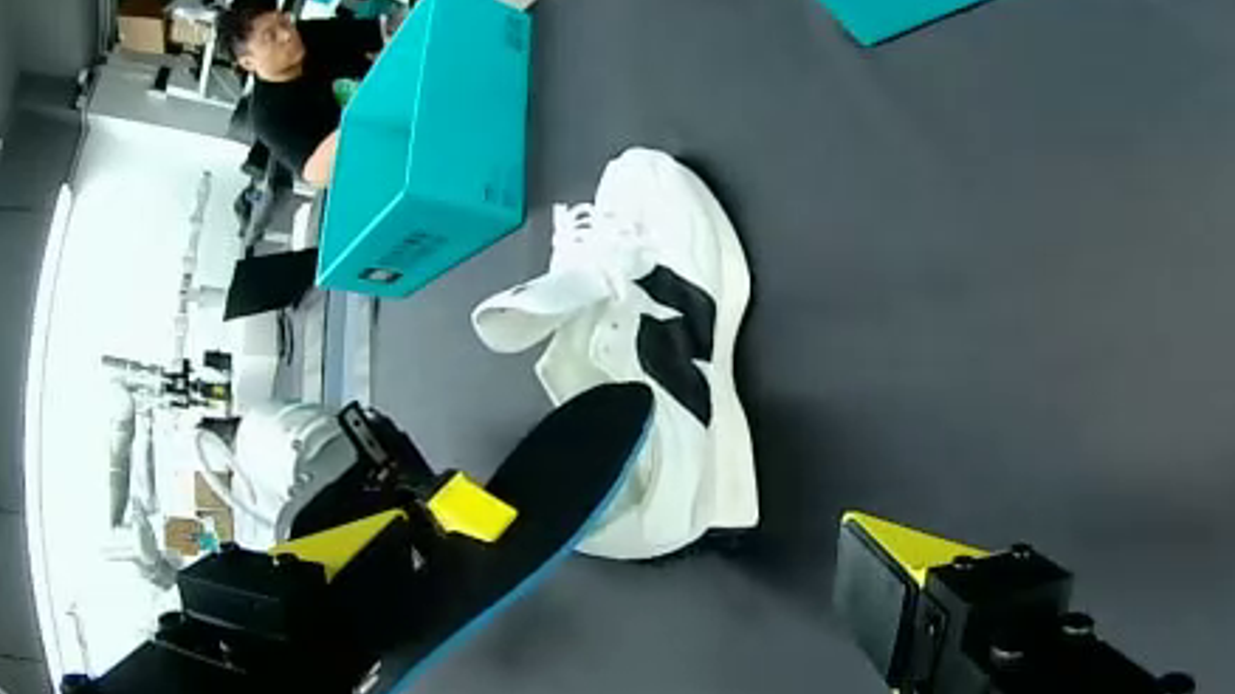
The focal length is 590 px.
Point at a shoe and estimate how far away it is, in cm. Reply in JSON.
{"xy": [700, 291], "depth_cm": 37.8}
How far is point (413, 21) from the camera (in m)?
0.672
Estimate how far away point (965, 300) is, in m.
0.282
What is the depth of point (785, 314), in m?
0.370
